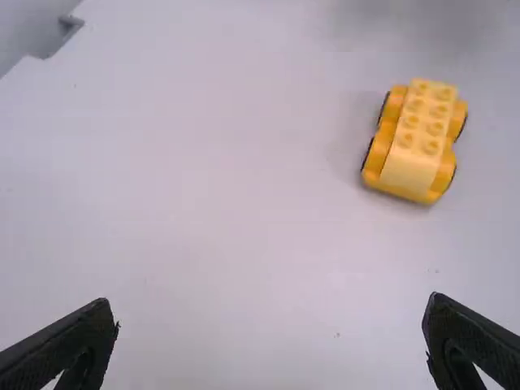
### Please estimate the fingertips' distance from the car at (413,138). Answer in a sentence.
The distance from the fingertips to the car at (413,138) is 17.0 centimeters.

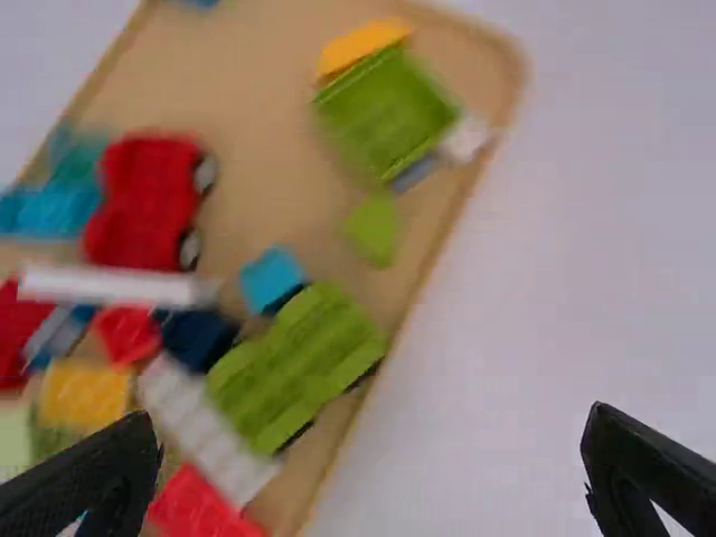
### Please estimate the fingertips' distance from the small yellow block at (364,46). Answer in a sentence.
The distance from the fingertips to the small yellow block at (364,46) is 24.4 centimeters.

